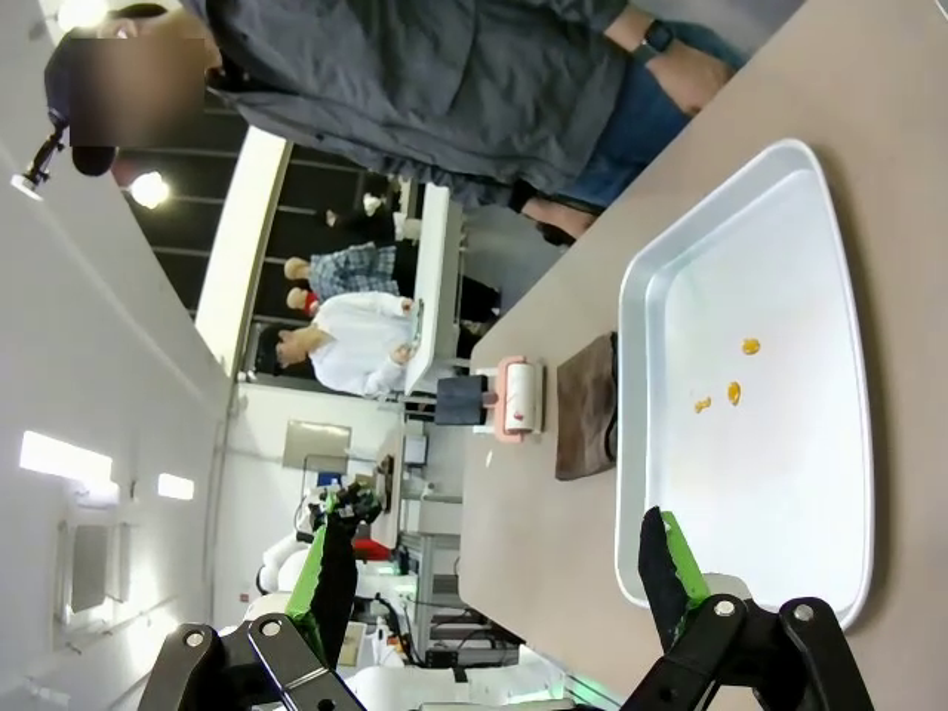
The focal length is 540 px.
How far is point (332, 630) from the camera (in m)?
0.111
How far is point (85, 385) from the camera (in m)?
2.451
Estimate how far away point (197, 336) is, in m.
4.489
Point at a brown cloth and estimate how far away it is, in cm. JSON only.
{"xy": [587, 400], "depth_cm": 65.4}
